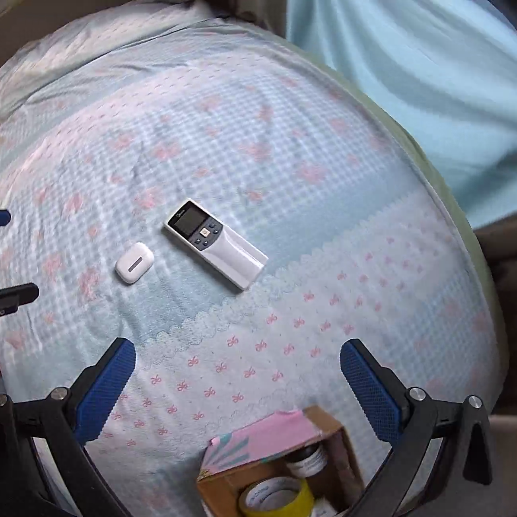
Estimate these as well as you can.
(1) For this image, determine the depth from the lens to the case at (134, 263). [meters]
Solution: 0.323 meters
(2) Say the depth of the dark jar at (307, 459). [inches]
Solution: 9.0 inches
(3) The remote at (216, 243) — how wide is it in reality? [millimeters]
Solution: 55 millimeters
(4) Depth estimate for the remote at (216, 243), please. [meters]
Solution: 0.322 meters
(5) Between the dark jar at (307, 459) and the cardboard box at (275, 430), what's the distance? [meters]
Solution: 0.069 meters
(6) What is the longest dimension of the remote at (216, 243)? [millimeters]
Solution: 142 millimeters
